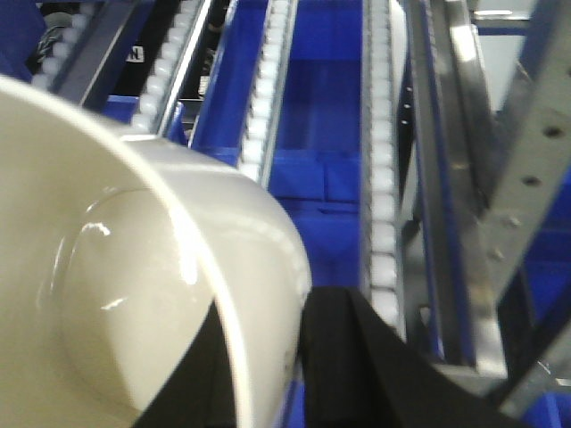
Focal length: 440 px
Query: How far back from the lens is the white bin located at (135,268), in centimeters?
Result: Roughly 16.5cm from the viewpoint.
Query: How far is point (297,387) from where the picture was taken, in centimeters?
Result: Roughly 10.6cm from the viewpoint.
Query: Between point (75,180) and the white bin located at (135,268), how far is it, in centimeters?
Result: Around 3.8cm.
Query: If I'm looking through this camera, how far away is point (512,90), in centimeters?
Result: It's about 34.8cm away.
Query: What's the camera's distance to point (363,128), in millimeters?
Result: It's 536mm away.
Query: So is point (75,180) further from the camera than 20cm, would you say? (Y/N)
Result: N
